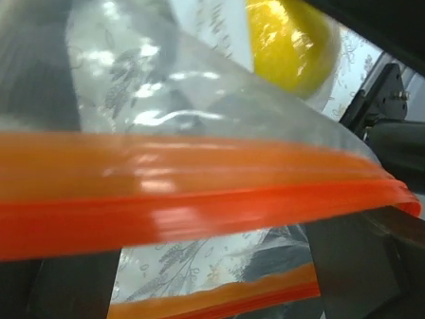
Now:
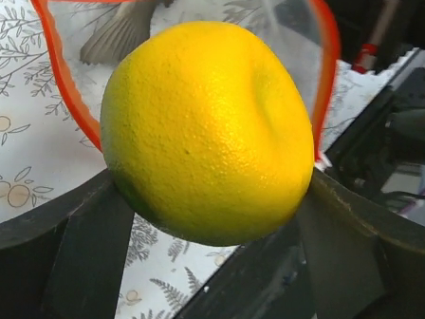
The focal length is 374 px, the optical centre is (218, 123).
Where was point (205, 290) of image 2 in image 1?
out of view
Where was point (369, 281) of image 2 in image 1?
on the gripper
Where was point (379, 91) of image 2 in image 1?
[352, 100]
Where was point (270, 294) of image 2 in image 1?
out of view
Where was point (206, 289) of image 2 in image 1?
out of view
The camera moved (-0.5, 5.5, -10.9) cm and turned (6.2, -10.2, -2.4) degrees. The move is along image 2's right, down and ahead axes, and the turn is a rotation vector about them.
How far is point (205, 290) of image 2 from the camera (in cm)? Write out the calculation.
Same point in image 1: out of view, so can't triangulate
Depth: about 28.5 cm
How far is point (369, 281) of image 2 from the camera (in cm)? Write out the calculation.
Same point in image 1: it moves with the camera, so can't triangulate
Depth: about 7.4 cm
